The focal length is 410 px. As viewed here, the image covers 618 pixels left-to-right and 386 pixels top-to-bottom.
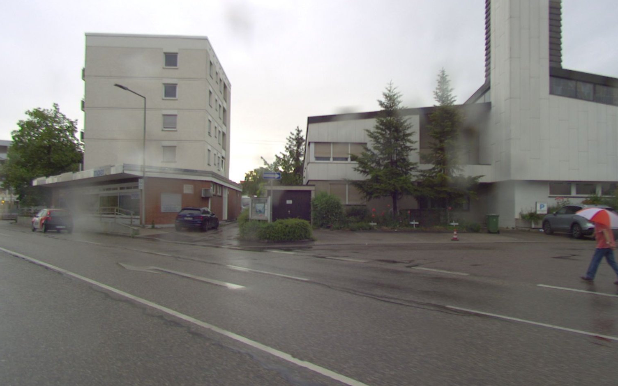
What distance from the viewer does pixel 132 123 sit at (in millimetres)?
36826

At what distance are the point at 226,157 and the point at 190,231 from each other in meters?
24.9

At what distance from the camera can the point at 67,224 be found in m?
24.7

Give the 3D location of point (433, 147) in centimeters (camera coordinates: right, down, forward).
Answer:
(750, -264, 2458)

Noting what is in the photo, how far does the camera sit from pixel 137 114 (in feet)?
121

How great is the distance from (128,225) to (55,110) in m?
33.3

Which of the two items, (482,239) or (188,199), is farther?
(188,199)

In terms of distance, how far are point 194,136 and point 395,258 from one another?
1130 inches

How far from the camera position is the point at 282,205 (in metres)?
25.9

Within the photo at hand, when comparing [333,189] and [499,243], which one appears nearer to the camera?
[499,243]

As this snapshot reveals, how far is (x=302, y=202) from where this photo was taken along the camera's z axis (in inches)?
1023

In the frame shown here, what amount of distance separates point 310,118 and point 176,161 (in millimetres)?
15450

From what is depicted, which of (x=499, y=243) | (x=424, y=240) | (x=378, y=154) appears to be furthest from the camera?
(x=378, y=154)

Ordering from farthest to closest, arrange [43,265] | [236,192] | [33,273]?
[236,192], [43,265], [33,273]

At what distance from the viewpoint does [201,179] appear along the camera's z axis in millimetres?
29584

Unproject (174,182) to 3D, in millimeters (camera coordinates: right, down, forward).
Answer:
(-9181, -662, 28179)

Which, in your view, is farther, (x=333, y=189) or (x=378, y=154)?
(x=333, y=189)

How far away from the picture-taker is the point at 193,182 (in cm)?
2922

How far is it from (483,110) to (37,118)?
50575mm

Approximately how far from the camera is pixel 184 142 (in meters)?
37.0

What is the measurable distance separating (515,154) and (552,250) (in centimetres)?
1225

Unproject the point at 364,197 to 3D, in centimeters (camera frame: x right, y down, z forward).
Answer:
(332, 26, 2431)

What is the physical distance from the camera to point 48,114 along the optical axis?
171 ft
